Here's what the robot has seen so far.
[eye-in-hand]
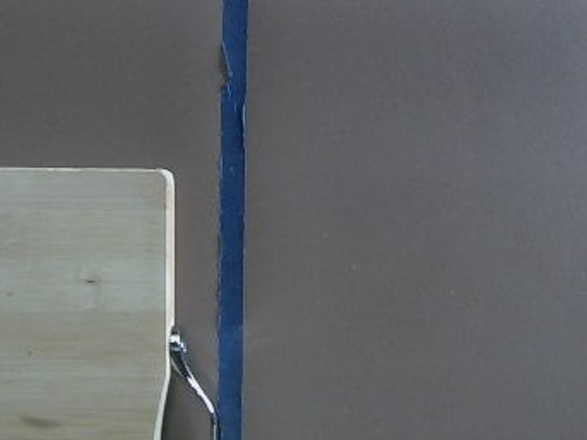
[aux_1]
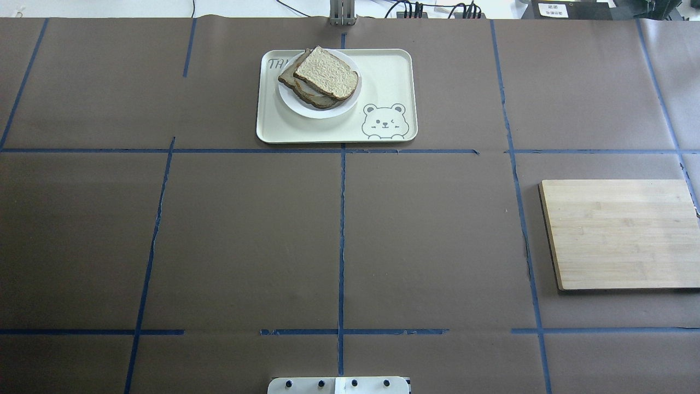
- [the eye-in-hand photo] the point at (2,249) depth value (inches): 12.3
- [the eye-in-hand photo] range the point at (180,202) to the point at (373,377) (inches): 4.2
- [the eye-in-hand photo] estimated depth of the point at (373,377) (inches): 12.9
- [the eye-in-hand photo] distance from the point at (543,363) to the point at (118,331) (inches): 6.8
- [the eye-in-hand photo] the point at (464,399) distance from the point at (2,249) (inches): 7.6
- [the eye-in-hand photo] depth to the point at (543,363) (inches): 12.8
